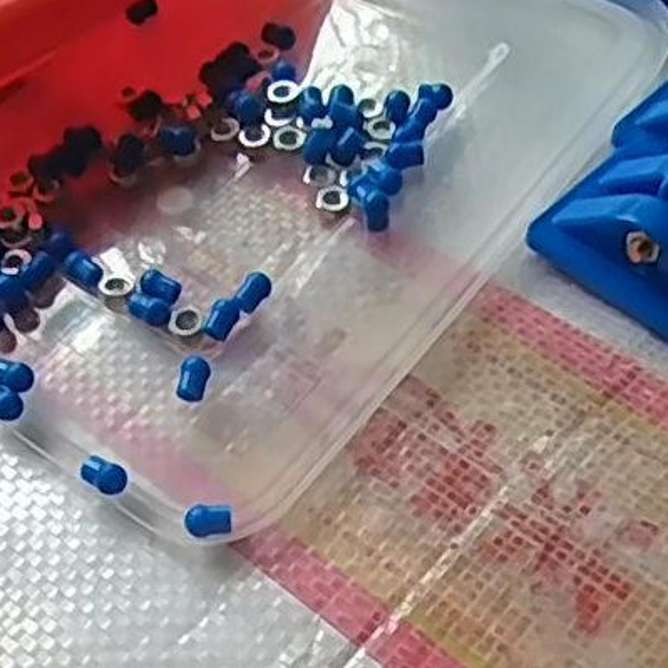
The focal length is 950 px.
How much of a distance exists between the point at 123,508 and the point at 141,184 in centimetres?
7.7

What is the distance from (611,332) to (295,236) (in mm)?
66

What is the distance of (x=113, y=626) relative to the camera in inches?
5.91

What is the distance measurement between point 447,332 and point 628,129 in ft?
0.210

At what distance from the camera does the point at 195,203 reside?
20.8 cm

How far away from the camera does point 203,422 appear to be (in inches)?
6.81

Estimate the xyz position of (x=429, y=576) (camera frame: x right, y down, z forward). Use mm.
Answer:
(16, 40, 153)

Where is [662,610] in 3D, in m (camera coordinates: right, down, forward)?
(0.051, 0.043, 0.147)

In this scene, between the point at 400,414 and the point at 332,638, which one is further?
the point at 400,414

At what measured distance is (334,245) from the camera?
197mm

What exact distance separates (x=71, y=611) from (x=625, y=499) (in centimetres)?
9.4

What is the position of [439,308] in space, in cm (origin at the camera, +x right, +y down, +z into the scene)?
(2.0, -0.5, 18.5)

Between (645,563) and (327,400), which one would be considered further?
(327,400)

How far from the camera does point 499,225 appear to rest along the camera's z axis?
0.198 metres

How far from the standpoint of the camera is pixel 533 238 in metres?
0.190

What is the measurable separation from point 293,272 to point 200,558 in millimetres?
64

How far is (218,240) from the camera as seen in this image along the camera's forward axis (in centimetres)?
20.3

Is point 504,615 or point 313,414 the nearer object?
point 504,615

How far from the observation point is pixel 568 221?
0.188m

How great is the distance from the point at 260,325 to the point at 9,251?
55 millimetres

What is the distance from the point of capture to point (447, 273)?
7.47 inches
